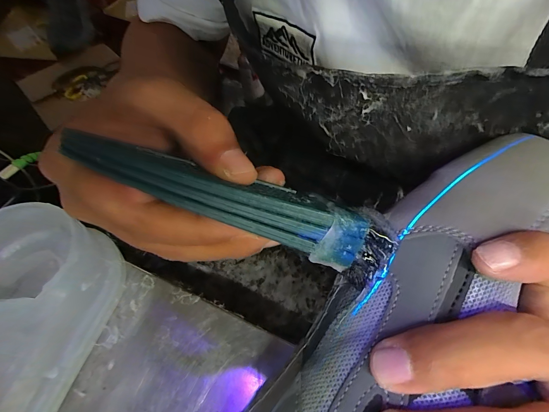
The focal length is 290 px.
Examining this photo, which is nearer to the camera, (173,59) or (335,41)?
(335,41)

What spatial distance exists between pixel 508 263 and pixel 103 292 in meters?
0.25

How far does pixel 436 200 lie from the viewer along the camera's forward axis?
0.12m

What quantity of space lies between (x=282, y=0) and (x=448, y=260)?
0.20 metres

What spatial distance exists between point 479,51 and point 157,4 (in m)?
0.28

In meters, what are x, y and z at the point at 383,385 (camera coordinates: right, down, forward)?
(0.039, 0.065, 0.104)

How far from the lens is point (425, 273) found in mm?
117

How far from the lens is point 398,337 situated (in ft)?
0.36

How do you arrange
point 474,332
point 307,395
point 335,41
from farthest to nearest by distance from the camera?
1. point 335,41
2. point 307,395
3. point 474,332

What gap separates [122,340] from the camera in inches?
8.82

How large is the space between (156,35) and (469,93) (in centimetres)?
27.1

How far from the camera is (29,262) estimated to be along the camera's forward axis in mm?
217

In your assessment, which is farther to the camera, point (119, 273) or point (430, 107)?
point (119, 273)

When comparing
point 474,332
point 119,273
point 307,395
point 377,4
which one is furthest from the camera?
point 119,273

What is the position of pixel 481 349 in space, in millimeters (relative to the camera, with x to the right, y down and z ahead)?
(68, 47, 94)

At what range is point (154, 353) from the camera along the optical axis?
0.719ft

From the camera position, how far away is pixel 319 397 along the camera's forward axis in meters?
0.12

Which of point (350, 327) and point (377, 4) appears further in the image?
point (377, 4)

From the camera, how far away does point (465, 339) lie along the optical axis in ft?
0.32

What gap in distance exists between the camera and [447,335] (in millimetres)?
100

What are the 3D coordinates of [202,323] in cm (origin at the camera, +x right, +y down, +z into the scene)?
(-5.8, 9.4, 22.9)

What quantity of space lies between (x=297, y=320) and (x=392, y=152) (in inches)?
9.02

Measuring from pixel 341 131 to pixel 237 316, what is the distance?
16.4 cm
